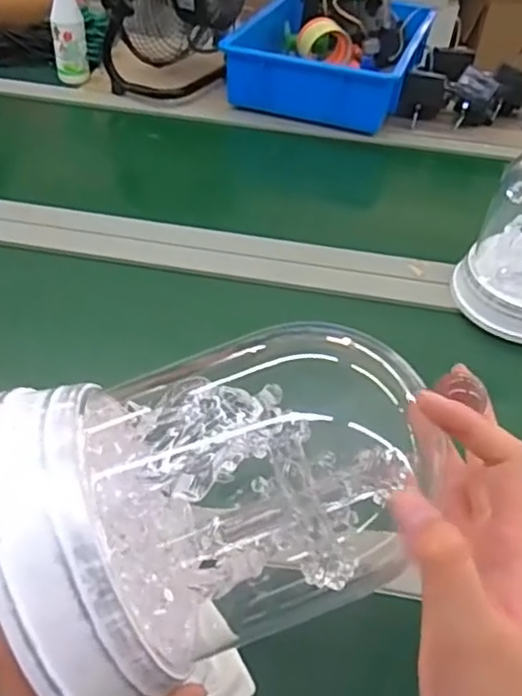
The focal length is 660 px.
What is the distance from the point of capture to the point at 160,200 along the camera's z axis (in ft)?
3.686

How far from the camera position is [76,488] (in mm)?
242

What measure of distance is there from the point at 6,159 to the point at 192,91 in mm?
866

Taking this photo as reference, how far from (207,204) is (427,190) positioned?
0.363m

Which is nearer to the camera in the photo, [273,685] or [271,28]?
[273,685]

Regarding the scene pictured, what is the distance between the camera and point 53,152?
5.763 ft

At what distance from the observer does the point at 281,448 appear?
26.2 cm

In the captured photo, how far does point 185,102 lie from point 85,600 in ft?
3.078

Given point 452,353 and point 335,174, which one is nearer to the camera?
point 452,353

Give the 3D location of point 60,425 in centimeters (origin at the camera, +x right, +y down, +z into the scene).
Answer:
(-8.1, 3.1, 26.2)

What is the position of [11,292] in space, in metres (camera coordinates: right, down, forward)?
(-0.590, -0.131, 1.536)

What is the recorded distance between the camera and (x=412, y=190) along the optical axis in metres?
1.021

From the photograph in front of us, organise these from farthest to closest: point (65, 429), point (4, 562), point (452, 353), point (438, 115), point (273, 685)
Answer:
point (438, 115)
point (452, 353)
point (273, 685)
point (65, 429)
point (4, 562)

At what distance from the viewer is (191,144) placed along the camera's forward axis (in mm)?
1055

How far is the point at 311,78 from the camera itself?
36.58 inches

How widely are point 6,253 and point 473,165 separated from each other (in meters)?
1.025

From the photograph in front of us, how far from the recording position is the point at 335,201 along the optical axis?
1.065 meters

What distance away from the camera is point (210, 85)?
103.4 centimetres

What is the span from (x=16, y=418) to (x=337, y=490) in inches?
5.31

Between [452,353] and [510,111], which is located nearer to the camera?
[452,353]

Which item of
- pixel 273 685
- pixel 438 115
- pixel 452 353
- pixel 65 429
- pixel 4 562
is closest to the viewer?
pixel 4 562

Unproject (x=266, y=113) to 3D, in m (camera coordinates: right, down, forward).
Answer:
(0.009, -0.349, 0.975)

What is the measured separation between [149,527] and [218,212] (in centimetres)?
89.9
